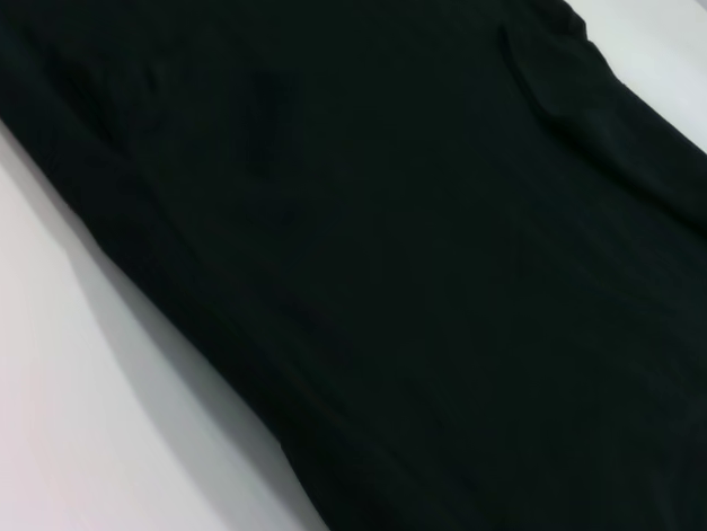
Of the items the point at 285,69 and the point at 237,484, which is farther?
the point at 285,69

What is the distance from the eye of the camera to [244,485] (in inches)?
7.57

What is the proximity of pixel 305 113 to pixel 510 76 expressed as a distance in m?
0.17

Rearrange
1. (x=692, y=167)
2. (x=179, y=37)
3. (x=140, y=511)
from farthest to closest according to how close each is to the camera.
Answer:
(x=692, y=167)
(x=179, y=37)
(x=140, y=511)

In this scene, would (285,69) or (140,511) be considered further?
(285,69)

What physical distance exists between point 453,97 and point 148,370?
0.808 feet

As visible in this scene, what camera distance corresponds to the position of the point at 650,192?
41.7 centimetres

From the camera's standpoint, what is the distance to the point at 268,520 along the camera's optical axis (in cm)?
18.9

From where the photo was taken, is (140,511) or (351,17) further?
(351,17)

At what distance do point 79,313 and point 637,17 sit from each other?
0.62 metres

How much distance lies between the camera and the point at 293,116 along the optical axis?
30.9 cm

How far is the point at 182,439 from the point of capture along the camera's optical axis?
0.19 m

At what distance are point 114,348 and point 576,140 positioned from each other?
310 mm

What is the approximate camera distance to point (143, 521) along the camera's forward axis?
174mm

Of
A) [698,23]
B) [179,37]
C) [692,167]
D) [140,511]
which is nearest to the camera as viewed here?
[140,511]

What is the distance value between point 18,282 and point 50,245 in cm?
1.7

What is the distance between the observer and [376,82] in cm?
35.5

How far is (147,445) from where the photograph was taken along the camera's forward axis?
7.32 inches

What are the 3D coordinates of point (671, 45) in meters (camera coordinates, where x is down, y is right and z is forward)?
(-0.205, 0.295, 0.650)

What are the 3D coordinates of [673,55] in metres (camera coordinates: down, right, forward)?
(-0.191, 0.291, 0.636)

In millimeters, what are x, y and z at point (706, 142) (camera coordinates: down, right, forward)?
(-94, 269, 534)

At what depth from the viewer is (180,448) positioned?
19.0 cm
